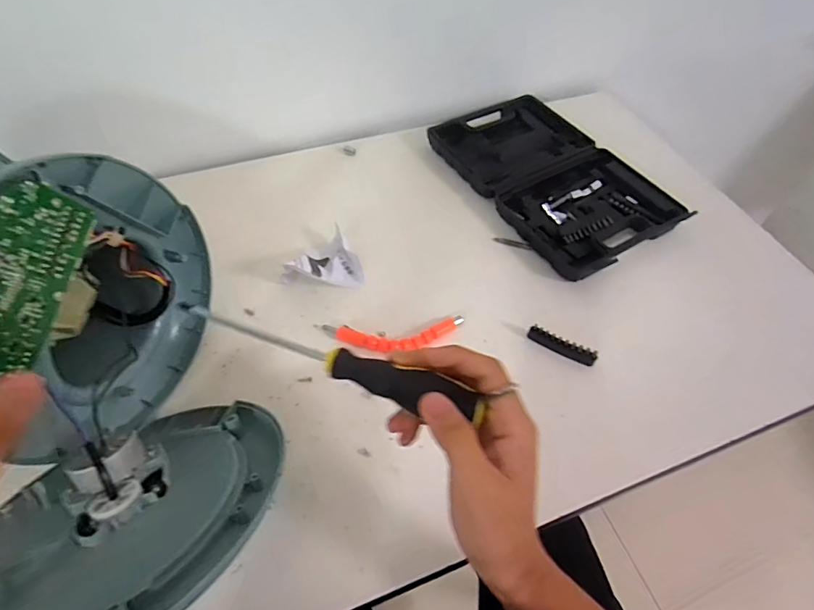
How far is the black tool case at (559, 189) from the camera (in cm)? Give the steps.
Edges: (427, 131), (691, 214)
True span: about 40.4 cm
Span in the image = sqrt((691 - 427)^2 + (214 - 131)^2) = 277 px
Focal length: about 460 px
Depth = focal length * true span / span in the image = 460 * 40.4 / 277 = 67.1 cm
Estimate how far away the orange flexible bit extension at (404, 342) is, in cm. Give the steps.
Edges: (323, 332), (464, 321)
True span: about 15.7 cm
Span in the image = sqrt((464 - 323)^2 + (332 - 321)^2) = 141 px
Depth = focal length * true span / span in the image = 460 * 15.7 / 141 = 51.2 cm
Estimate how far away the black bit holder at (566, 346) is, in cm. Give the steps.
Edges: (527, 331), (596, 361)
True span: about 8.3 cm
Span in the image = sqrt((596 - 527)^2 + (361 - 331)^2) = 75 px
Depth = focal length * true span / span in the image = 460 * 8.3 / 75 = 50.9 cm
